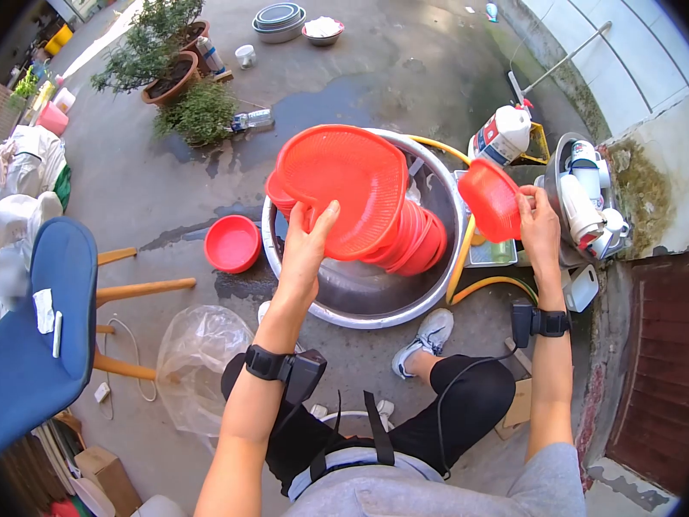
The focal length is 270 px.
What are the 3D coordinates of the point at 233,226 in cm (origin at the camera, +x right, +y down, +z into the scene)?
(-34.3, -10.1, 76.8)

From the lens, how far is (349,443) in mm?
424

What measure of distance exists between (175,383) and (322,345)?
0.553 m

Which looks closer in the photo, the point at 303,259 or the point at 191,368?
the point at 303,259

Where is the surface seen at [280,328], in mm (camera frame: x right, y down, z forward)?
(-71, 78, 282)

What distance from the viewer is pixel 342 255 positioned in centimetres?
34.2

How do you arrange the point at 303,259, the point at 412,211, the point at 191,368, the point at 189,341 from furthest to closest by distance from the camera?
the point at 191,368, the point at 189,341, the point at 412,211, the point at 303,259

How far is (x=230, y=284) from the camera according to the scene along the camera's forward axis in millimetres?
814

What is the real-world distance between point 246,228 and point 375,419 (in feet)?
2.110

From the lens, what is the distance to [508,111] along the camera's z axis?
672 mm

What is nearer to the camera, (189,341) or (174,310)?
(189,341)

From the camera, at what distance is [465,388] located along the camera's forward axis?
0.356m

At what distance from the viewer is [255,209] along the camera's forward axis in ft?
2.766

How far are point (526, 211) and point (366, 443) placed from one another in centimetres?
49.9

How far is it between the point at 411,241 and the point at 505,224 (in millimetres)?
227

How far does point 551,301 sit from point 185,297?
1.008 m

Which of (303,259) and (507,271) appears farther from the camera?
(507,271)

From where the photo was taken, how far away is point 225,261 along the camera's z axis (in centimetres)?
75.4

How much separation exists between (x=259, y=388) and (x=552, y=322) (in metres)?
0.386

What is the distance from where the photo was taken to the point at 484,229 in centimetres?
44.6

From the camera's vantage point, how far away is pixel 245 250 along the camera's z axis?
0.779 metres

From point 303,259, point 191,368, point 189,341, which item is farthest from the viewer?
point 191,368

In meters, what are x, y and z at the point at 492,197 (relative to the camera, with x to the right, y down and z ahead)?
(0.250, -0.105, 0.390)
